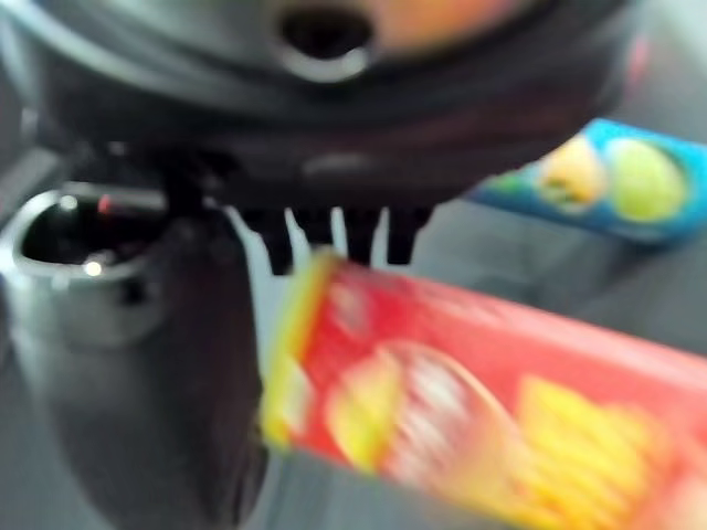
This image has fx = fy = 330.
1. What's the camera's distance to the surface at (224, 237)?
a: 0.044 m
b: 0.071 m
b
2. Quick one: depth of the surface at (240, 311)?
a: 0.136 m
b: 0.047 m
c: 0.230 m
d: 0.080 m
d
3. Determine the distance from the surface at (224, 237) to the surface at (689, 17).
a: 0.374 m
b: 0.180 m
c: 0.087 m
a
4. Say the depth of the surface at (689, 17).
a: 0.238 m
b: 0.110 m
a
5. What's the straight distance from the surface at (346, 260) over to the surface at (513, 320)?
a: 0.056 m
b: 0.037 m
a
